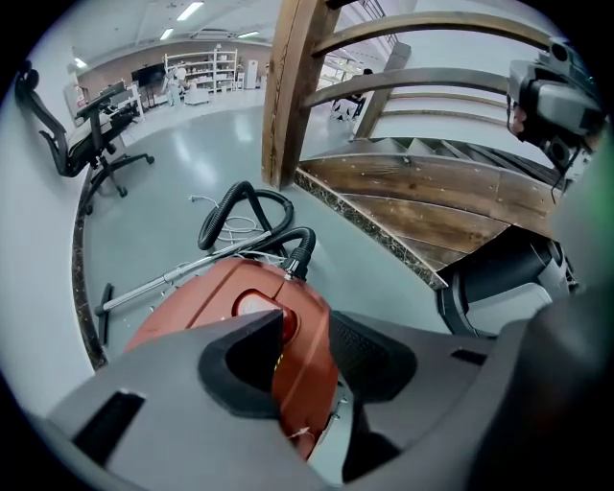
Give the depth of the spot at pixel 359,362 relative to the camera. Answer in millimeters. Tell me briefly.
Answer: The spot at pixel 359,362 sits about 65 millimetres away.
distance camera the spot at pixel 322,286
Answer in millimeters. Tell me briefly.
Answer: 588 millimetres.
What's nearer the camera in this picture, the spot at pixel 258,290 or the spot at pixel 356,207? Tell me briefly.
Answer: The spot at pixel 258,290, I think.
Say whether the spot at pixel 344,126 is located less than 1000 millimetres from the camera that shot this. Answer yes or no.
Answer: no
Quick one: the spot at pixel 357,112 nearer the lens than the spot at pixel 203,126? Answer yes or no.
Answer: no
Estimate the real-world distance between the spot at pixel 344,126 and the spot at pixel 356,207. Answer in millimeters. Tell me briefly.
Answer: Close to 2404 millimetres.
Give an estimate of the distance between the spot at pixel 203,126 and the spot at pixel 357,112. Answer in millimeters. Tell me briefly.
Answer: 2896 millimetres or so.
Tell me how far it is between the spot at pixel 258,290 and the spot at pixel 322,286. Answer in millimeters. Tell me briefly.
Answer: It comes to 499 millimetres.
